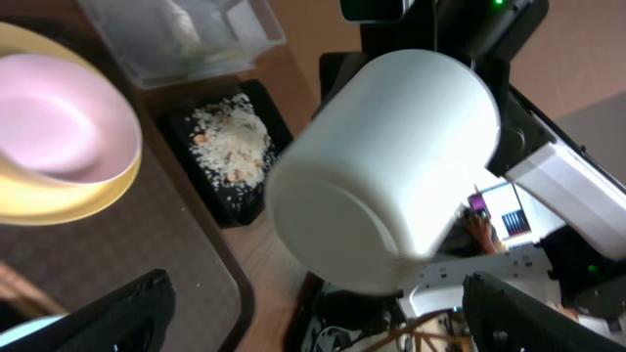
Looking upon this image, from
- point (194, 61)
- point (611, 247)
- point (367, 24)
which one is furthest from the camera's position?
point (194, 61)

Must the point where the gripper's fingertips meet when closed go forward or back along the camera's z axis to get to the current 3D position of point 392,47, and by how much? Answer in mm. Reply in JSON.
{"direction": "forward", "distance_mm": 113}

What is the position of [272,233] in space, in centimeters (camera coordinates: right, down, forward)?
(-7.2, 9.5, 53.6)

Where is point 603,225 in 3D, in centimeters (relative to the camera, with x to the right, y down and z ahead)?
(29.2, 5.0, 31.9)

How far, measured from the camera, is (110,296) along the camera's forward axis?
7.4 centimetres

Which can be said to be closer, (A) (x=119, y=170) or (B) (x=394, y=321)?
(A) (x=119, y=170)

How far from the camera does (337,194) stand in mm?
90

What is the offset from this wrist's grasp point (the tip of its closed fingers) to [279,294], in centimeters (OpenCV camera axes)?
(-5.5, 15.0, 39.8)

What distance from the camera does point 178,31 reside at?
0.48 m

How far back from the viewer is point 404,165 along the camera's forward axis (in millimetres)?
91

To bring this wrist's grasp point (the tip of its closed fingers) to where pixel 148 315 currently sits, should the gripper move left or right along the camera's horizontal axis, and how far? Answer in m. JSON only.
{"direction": "left", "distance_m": 0.044}

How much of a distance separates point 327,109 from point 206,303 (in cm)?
33.9

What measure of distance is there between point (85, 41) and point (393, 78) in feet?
1.31

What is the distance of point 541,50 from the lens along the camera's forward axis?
0.78 meters

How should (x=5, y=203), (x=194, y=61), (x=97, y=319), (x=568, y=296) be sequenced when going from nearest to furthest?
(x=97, y=319), (x=5, y=203), (x=568, y=296), (x=194, y=61)

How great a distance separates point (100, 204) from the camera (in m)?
0.29

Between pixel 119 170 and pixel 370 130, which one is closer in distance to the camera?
pixel 370 130

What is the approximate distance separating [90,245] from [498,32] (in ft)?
1.25

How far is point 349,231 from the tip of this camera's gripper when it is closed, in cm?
2.1

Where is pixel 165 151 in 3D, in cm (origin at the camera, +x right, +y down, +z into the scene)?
(-18.6, -3.2, 39.3)

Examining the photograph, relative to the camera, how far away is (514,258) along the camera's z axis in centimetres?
42.0

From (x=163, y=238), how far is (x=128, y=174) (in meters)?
0.08

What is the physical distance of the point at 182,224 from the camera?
15.07 inches

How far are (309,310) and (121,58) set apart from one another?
0.45 meters

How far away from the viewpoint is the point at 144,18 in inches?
17.79

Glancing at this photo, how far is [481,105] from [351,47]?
0.83m

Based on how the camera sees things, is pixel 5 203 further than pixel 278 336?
No
